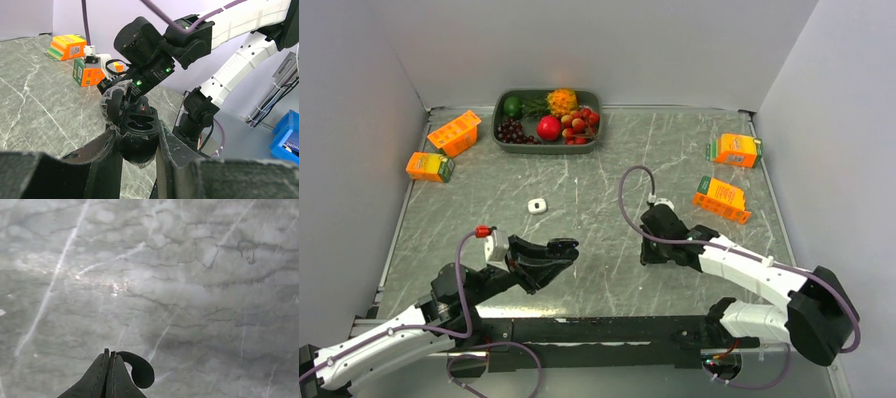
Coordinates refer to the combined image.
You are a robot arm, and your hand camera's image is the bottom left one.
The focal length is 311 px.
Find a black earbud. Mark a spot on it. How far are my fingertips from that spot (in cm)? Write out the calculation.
Where the fingertips would meet: at (109, 360), depth ≈ 14.9 cm
Black earbud: at (137, 370), depth ≈ 20.0 cm
Forward = object depth − fingertip depth = 20.0 − 14.9 = 5.1 cm
Right of the fingertips ≈ 1.7 cm
Down from the fingertips ≈ 1.2 cm
Total distance = √(forward² + right² + down²) = √(5.1² + 1.7² + 1.2²) = 5.5 cm
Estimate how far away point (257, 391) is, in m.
0.185
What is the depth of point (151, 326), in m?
0.187
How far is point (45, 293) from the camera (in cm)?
19.7
